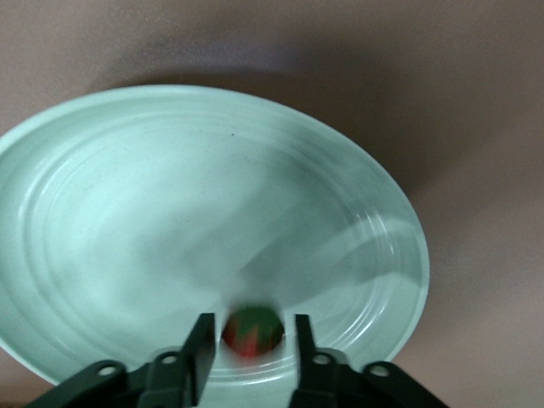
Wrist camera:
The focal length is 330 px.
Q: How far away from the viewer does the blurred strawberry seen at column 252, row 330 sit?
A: 148 mm.
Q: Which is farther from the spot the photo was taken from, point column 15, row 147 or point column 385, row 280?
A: Point column 385, row 280.
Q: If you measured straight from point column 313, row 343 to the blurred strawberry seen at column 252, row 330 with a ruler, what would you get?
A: 31 mm.
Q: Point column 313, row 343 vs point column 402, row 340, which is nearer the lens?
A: Point column 313, row 343.
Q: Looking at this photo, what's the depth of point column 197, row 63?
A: 115 mm.
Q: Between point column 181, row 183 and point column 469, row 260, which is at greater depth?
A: Point column 469, row 260.
